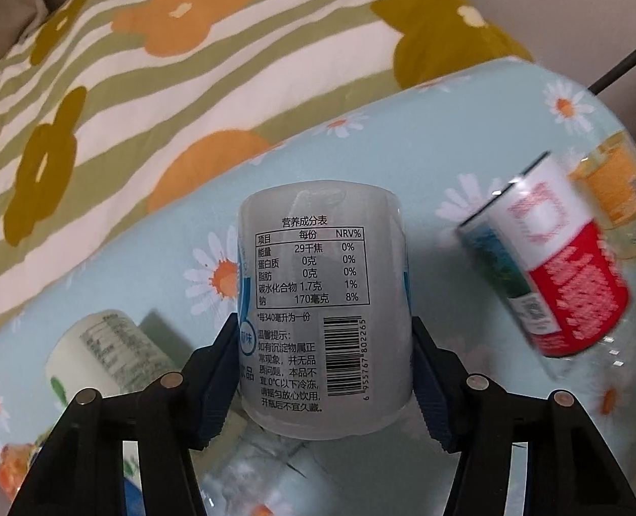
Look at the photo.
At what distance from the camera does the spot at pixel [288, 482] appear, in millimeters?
140
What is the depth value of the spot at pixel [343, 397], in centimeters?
7.9
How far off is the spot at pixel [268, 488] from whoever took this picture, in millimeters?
139
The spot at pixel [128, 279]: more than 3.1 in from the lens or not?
yes
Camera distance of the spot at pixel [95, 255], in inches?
6.6
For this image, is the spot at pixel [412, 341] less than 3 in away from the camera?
no
